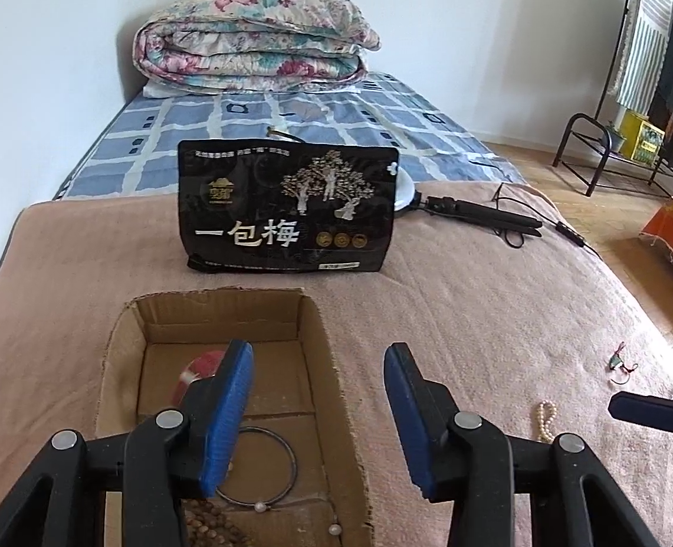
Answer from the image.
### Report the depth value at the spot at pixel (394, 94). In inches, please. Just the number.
46.2

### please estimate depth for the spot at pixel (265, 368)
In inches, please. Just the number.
12.6

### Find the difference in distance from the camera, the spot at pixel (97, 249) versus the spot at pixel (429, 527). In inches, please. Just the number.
6.6

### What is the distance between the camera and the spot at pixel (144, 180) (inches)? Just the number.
21.9

